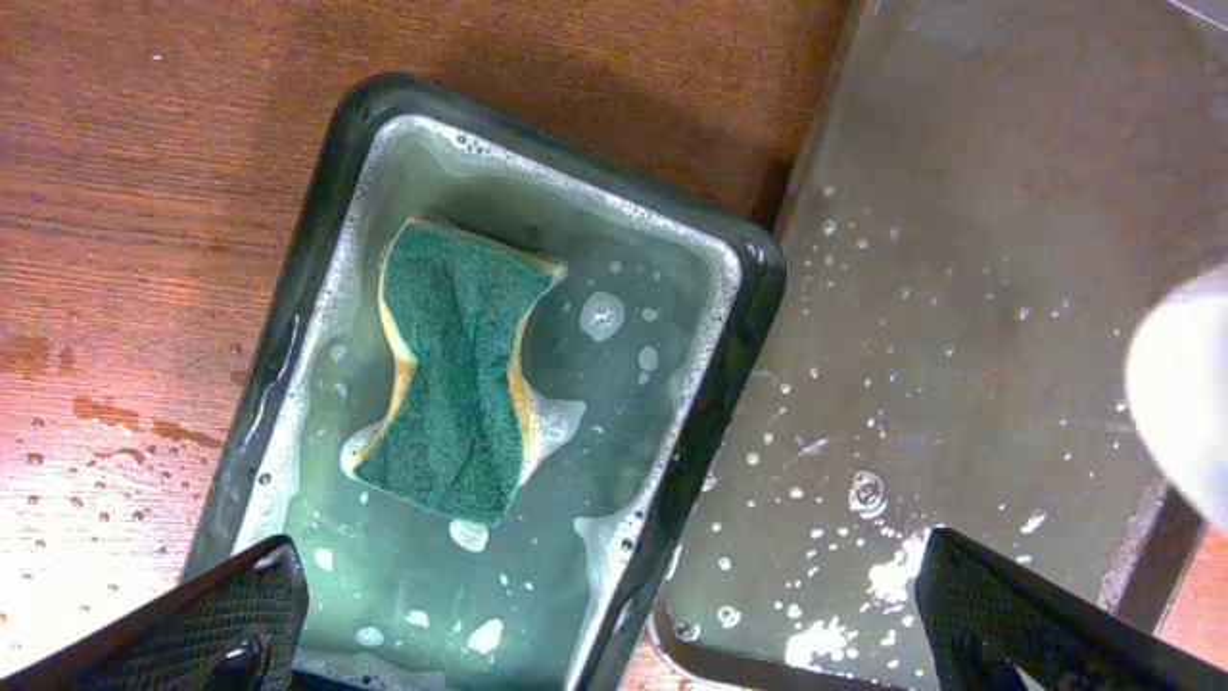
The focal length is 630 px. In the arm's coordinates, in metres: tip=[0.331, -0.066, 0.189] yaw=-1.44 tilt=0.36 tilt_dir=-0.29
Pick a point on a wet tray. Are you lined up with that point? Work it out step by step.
Wet tray: pixel (960, 229)
Going straight down, the gripper lands at: (554, 367)
Gap right in the picture ≈ 0.204 m
Gap up in the picture ≈ 0.067 m
Picture right, in the arm's axes = (cos(yaw), sin(yaw)) = (cos(-1.44), sin(-1.44)) = (0.130, -0.991)
Picture up, in the arm's axes = (-sin(yaw), cos(yaw)) = (0.991, 0.130)
Move = gap right * picture right + gap up * picture up = 0.204 * (0.130, -0.991) + 0.067 * (0.991, 0.130) = (0.093, -0.193) m
Goal = tip + move = (0.331, -0.066) + (0.093, -0.193) = (0.424, -0.259) m
Distance to move = sqrt(0.093^2 + (-0.193)^2) = 0.214 m
Lined up (within 0.02 m)? 0.214 >= 0.02, so no
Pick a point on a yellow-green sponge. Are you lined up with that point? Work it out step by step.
Yellow-green sponge: pixel (457, 375)
Going straight down, the gripper lands at: (554, 367)
Gap right in the picture ≈ -0.040 m
Gap up in the picture ≈ 0.001 m
Picture right, in the arm's axes = (cos(yaw), sin(yaw)) = (cos(-1.44), sin(-1.44)) = (0.130, -0.991)
Picture up, in the arm's axes = (-sin(yaw), cos(yaw)) = (0.991, 0.130)
Move = gap right * picture right + gap up * picture up = -0.040 * (0.130, -0.991) + 0.001 * (0.991, 0.130) = (-0.004, 0.040) m
Goal = tip + move = (0.331, -0.066) + (-0.004, 0.040) = (0.327, -0.026) m
Distance to move = sqrt((-0.004)^2 + 0.040^2) = 0.040 m
Lined up (within 0.02 m)? 0.040 >= 0.02, so no
